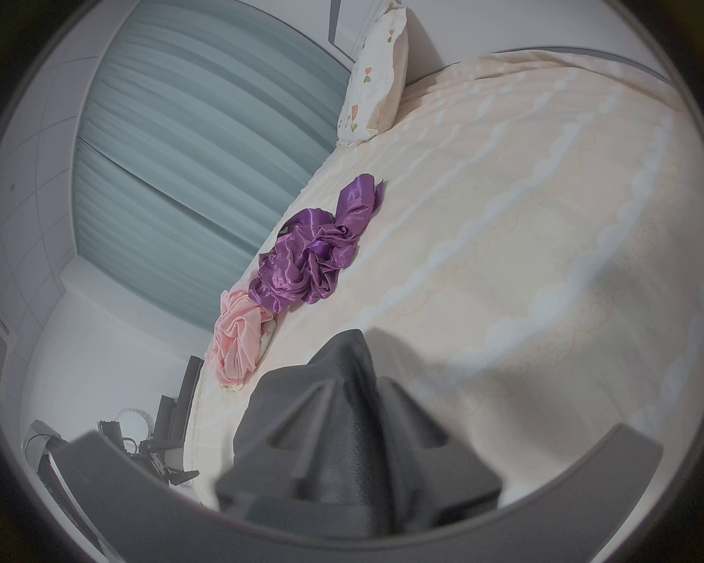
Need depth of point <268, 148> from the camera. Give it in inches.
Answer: Roughly 43.6 in.
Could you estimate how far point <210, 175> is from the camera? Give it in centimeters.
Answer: Roughly 112.8 cm.
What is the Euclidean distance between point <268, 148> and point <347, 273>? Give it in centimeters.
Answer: Roughly 139.9 cm.
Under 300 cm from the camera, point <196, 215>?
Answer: Yes.
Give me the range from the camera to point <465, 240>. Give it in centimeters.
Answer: Roughly 12.7 cm.
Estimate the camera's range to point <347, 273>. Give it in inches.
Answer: Roughly 9.2 in.
